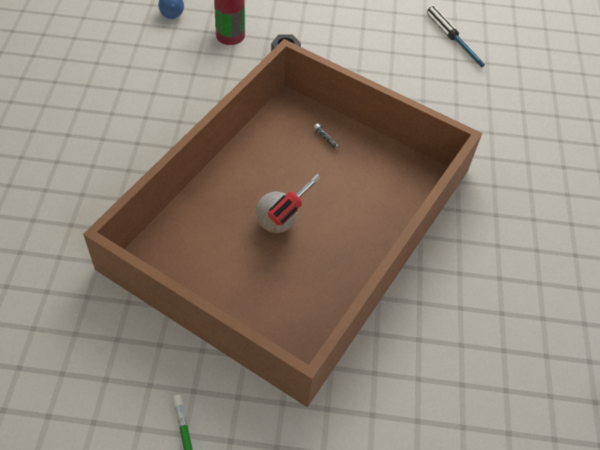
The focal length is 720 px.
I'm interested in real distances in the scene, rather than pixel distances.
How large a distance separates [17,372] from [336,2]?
746mm

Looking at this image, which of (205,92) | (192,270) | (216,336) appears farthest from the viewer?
(205,92)

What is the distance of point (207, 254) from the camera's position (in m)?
0.87

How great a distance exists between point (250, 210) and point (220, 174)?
7.0 cm

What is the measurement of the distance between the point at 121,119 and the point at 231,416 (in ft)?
1.49

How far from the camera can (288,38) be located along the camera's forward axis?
1.08 metres

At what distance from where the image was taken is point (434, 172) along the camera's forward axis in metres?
0.96

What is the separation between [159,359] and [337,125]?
0.41 m

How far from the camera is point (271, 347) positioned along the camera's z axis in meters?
0.72

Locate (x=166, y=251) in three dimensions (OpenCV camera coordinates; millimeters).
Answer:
(-161, 32, 870)

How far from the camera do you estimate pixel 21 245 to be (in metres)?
0.87

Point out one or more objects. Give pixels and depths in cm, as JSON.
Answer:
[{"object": "bolt", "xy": [325, 136], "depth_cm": 98.1}, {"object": "screwdriver", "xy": [451, 31], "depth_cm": 111.6}]

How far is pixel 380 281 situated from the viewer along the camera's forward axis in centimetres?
78.4

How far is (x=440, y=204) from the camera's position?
2.954 feet

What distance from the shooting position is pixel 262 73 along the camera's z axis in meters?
0.97

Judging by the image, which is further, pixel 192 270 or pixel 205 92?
pixel 205 92

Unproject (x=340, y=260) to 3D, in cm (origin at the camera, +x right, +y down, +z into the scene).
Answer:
(4.9, 4.3, 87.6)

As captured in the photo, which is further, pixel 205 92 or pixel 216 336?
pixel 205 92
